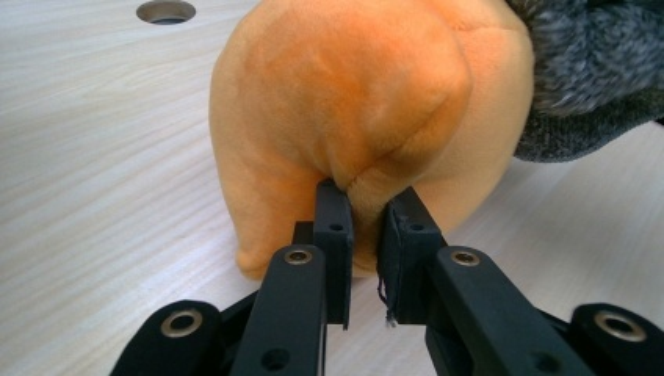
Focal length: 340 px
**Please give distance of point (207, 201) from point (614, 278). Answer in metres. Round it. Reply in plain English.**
Between point (207, 201) and point (614, 278), the distance is 0.22 m.

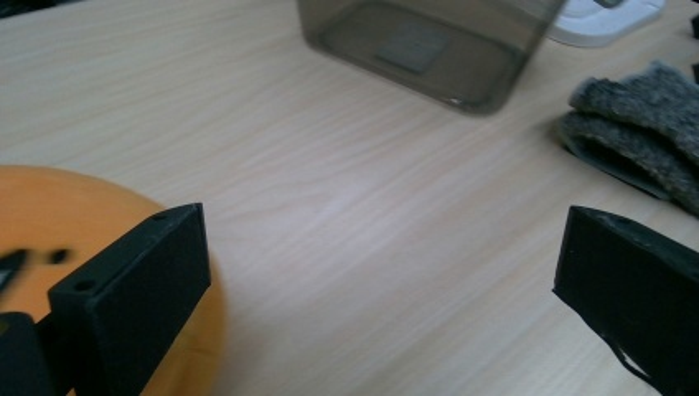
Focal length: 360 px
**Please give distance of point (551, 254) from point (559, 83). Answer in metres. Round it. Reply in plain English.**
Between point (551, 254) and point (559, 83), the distance is 0.18 m.

